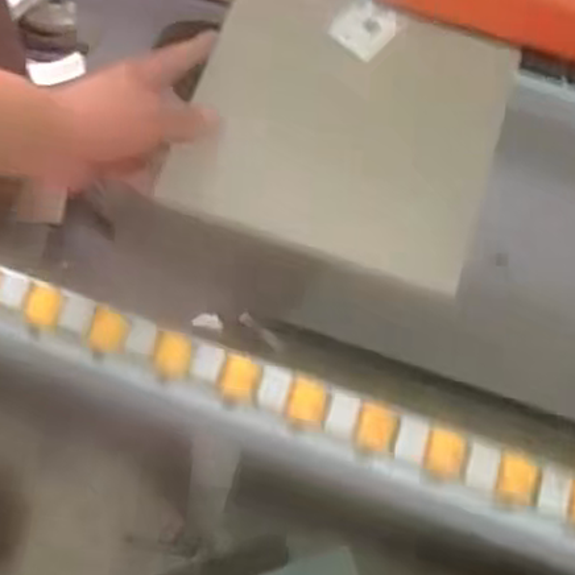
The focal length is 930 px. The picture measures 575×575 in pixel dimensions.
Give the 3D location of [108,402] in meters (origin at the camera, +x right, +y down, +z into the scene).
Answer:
(-0.271, 0.175, 1.404)

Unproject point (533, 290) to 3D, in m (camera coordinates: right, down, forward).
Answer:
(0.281, 0.003, 1.098)

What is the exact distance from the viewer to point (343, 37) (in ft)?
2.396

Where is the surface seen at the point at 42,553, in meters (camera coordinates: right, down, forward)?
(-0.372, 0.404, 1.410)

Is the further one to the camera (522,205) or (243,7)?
(522,205)

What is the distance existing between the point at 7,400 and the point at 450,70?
943mm

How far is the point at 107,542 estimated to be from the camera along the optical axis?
143.1cm

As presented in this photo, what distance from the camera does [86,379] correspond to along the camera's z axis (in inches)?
55.10

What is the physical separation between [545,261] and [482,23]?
37.2cm

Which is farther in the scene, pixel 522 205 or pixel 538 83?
pixel 522 205

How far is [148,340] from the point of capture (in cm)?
65.4

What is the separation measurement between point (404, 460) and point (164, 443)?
0.797m

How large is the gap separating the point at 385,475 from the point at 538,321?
542 mm

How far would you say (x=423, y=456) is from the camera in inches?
25.81

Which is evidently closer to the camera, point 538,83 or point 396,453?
point 396,453

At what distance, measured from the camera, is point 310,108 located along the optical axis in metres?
0.762

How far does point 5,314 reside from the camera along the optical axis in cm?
66.5

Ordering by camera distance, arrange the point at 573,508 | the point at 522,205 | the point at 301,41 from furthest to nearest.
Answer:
the point at 522,205 → the point at 301,41 → the point at 573,508

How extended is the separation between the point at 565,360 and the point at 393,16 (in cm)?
63.0

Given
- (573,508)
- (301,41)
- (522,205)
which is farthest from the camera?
(522,205)

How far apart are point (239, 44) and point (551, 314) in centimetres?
56.6

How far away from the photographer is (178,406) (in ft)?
2.245

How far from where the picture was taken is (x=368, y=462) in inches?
26.35
